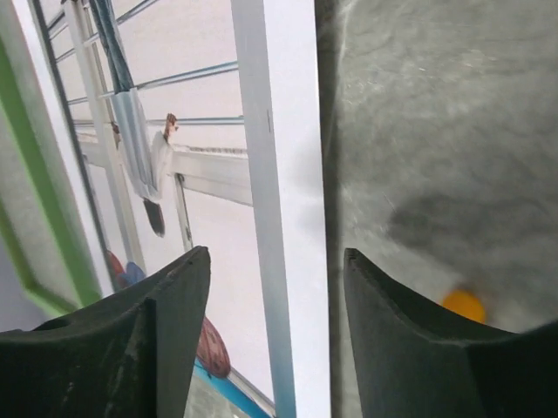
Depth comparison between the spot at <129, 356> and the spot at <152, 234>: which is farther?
spot at <152, 234>
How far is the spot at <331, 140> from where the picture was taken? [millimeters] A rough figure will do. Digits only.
158
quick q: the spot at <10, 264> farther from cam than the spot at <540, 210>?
yep
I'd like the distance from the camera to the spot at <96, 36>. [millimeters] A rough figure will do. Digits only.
247
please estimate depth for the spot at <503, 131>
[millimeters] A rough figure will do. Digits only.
114
